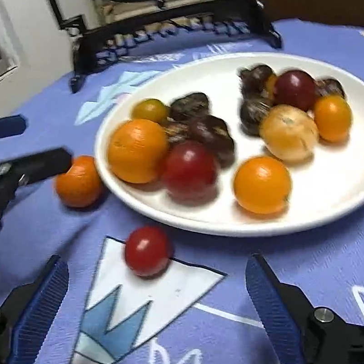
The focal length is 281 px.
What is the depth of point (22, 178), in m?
0.142
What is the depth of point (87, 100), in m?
0.422
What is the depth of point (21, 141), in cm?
38.1
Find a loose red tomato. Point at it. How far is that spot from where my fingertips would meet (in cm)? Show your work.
Where the fingertips would meet: at (160, 262), depth ≈ 12.9 cm
Loose red tomato: at (147, 250), depth ≈ 15.4 cm
Ahead = object depth − fingertip depth = 15.4 − 12.9 = 2.5 cm
Right of the fingertips ≈ -0.7 cm
Down from the fingertips ≈ 0.1 cm
Total distance = √(ahead² + right² + down²) = √(2.5² + (-0.7)² + 0.1²) = 2.6 cm
